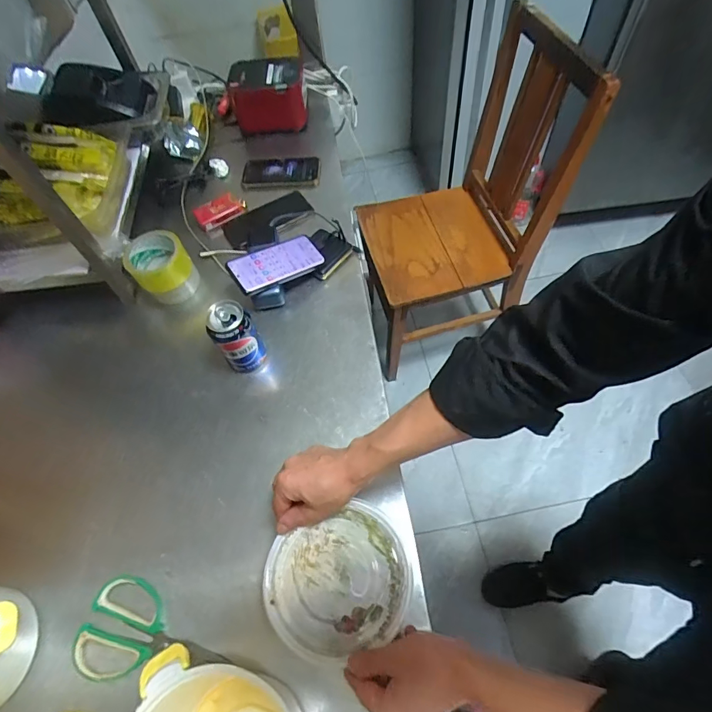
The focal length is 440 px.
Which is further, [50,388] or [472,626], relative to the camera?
[472,626]

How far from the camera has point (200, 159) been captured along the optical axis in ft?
3.237

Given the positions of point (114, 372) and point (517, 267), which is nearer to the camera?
point (114, 372)

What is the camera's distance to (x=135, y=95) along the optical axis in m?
0.926

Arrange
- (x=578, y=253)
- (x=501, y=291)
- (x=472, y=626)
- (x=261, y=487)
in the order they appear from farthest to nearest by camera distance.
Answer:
1. (x=578, y=253)
2. (x=501, y=291)
3. (x=472, y=626)
4. (x=261, y=487)

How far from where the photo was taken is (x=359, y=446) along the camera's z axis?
1.615ft

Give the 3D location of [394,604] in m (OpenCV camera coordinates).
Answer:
(0.042, 0.270, 0.477)

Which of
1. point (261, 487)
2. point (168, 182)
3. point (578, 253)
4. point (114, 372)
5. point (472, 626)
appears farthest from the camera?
point (578, 253)

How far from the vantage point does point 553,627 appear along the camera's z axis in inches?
45.26

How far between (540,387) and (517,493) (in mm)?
1044

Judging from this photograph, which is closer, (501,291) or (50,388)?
(50,388)

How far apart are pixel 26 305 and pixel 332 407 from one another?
2.004 ft

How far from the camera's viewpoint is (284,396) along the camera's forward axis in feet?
2.210

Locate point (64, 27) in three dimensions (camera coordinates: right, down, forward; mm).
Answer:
(-900, -1012, 1352)

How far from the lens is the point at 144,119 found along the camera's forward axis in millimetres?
882

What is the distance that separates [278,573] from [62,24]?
1724 millimetres

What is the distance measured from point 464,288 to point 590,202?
99.2 cm

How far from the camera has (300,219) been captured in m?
0.848

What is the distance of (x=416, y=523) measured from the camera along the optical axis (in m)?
1.252

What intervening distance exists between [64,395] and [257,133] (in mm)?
708

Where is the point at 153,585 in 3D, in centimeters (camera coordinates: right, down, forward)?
(-26.0, 29.4, 56.1)

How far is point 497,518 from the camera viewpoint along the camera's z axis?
1268mm

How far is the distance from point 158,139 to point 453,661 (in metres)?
1.113
